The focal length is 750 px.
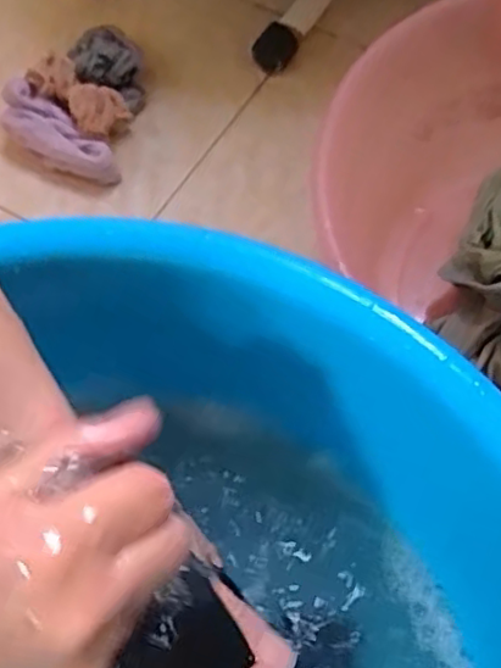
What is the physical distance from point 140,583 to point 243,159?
435mm

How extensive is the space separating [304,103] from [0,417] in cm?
44.7

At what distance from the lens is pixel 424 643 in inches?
15.23

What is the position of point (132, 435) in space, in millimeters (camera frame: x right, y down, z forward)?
(-42, 37, 267)

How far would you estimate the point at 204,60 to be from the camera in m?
0.686

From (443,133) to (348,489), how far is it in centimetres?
29.9

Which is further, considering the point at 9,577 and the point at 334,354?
the point at 334,354

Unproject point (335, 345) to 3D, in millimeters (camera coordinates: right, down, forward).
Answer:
(42, 6, 363)

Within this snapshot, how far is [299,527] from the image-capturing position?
0.426 metres

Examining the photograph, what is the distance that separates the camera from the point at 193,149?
0.628 meters

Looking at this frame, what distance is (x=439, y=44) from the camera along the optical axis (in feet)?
1.754

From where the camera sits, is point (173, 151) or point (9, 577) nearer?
point (9, 577)

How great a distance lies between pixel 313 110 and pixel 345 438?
0.338m

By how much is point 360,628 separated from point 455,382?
0.155 meters

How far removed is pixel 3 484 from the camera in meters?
0.249

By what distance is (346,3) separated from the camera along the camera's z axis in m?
0.681

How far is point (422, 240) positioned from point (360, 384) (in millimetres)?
268

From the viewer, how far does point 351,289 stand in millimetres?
362

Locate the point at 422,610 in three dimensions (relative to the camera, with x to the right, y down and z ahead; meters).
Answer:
(0.094, 0.151, 0.392)

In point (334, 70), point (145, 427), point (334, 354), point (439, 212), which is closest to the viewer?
point (145, 427)

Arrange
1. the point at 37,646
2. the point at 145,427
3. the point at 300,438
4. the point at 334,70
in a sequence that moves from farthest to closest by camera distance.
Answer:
the point at 334,70 → the point at 300,438 → the point at 145,427 → the point at 37,646

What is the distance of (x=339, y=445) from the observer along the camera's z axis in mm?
415

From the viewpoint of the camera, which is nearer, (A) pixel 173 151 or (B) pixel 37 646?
(B) pixel 37 646
